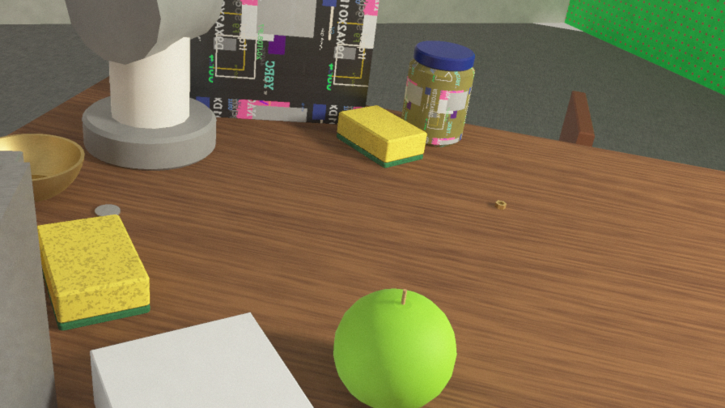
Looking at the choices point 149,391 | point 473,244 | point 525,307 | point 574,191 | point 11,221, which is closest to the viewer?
point 11,221

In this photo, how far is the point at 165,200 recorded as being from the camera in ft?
2.185

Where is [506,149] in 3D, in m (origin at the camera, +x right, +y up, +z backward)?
(0.173, 0.065, -0.867)

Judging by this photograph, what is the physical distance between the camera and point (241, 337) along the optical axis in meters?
0.446

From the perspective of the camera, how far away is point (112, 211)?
63.4 centimetres

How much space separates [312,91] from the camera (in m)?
0.847

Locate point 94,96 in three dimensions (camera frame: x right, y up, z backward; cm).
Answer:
(-31.9, 12.7, -86.0)

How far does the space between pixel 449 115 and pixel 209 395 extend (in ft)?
1.659

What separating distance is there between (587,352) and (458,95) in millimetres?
365

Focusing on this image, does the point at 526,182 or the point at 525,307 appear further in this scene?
the point at 526,182

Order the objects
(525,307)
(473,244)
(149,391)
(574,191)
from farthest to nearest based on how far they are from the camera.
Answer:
(574,191) → (473,244) → (525,307) → (149,391)

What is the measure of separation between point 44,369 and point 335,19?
20.94 inches

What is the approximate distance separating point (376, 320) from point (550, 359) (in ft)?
0.544

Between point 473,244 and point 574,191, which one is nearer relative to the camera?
point 473,244

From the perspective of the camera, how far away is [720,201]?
806mm

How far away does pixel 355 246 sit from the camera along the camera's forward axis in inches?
24.98

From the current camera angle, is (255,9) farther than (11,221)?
Yes

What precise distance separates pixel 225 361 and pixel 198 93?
47.3 centimetres

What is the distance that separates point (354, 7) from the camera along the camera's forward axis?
2.644 ft

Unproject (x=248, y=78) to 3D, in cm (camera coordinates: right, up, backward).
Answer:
(-13.1, 14.3, -83.0)

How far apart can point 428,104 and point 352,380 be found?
1.462ft

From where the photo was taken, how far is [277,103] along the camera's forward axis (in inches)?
33.43

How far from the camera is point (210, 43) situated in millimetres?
805
